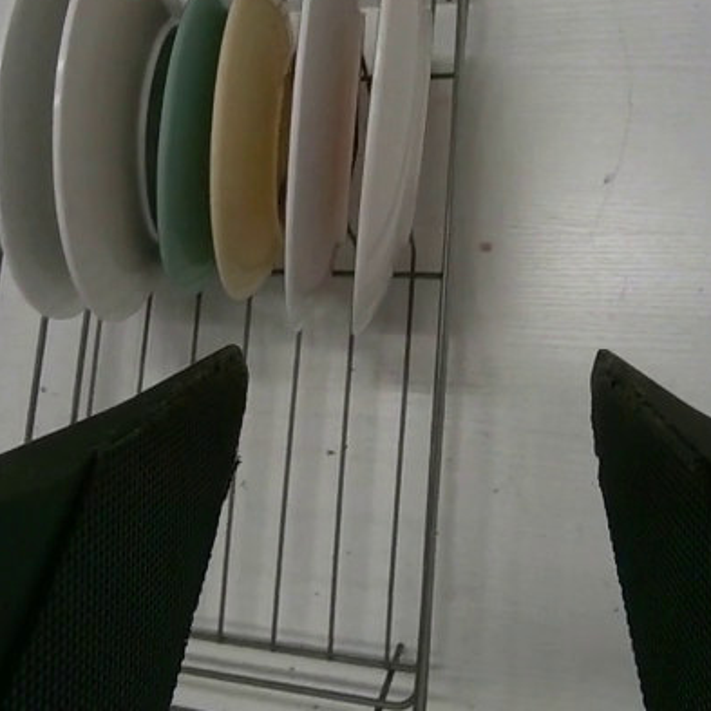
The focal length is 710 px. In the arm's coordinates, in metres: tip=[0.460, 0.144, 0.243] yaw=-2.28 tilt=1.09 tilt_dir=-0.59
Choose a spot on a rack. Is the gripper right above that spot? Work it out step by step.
Rack: pixel (440, 386)
Where the gripper would land: (530, 401)
Offset right in the image ≈ -0.046 m
Offset up in the image ≈ 0.008 m
Image right, in the arm's axes = (cos(yaw), sin(yaw)) = (cos(-2.28), sin(-2.28)) = (-0.651, -0.759)
Image up, in the arm's axes = (-sin(yaw), cos(yaw)) = (0.759, -0.651)
Move = offset right × image right + offset up × image up = -0.046 × (-0.651, -0.759) + 0.008 × (0.759, -0.651) = (0.036, 0.030) m
Target = tip + move = (0.460, 0.144) + (0.036, 0.030) = (0.496, 0.174) m
Length of the move = √(0.036² + 0.030²) = 0.047 m
Lined up (within 0.02 m)? 0.047 ≥ 0.02, so no
